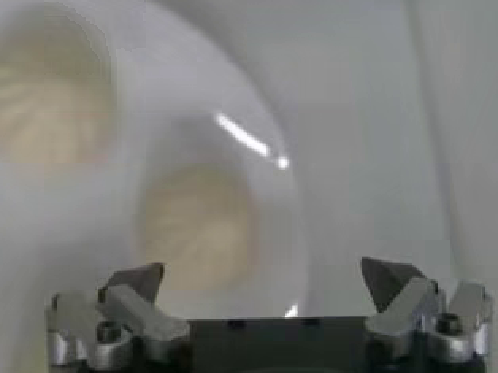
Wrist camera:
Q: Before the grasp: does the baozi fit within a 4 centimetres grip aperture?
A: no
